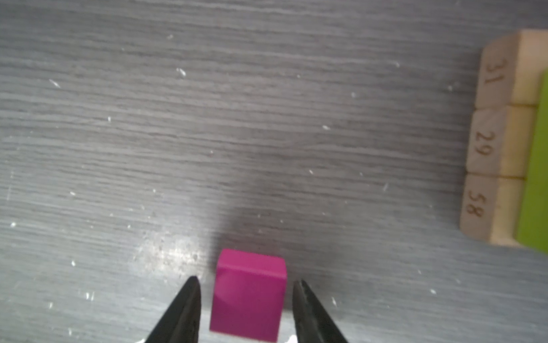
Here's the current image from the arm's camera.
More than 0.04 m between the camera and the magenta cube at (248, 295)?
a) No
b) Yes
b
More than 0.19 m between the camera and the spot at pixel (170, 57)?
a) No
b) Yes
a
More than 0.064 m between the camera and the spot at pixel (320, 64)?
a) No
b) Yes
b
